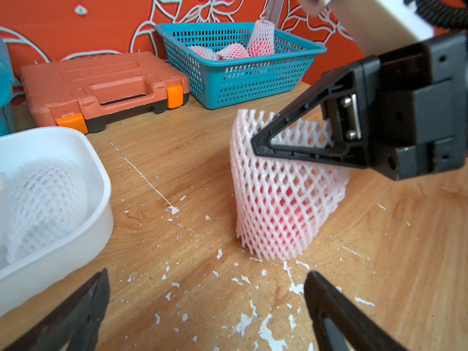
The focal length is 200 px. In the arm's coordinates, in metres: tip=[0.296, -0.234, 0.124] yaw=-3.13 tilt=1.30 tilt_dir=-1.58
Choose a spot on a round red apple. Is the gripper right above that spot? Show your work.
Round red apple: at (277, 214)
Going straight down, the gripper lands at: (198, 332)
Error right in the picture: about 0.067 m
Error up in the picture: about 0.070 m
Picture right, in the arm's axes = (cos(yaw), sin(yaw)) = (cos(-3.13), sin(-3.13)) = (-1.000, -0.012)
Picture up, in the arm's axes = (-sin(yaw), cos(yaw)) = (0.012, -1.000)
Move = error right * picture right + error up * picture up = 0.067 * (-1.000, -0.012) + 0.070 * (0.012, -1.000) = (-0.066, -0.071) m
Goal = tip + move = (0.296, -0.234) + (-0.066, -0.071) = (0.230, -0.305) m
Distance to move = sqrt((-0.066)^2 + (-0.071)^2) = 0.097 m
Lined up (within 0.02 m)? 0.097 >= 0.02, so no
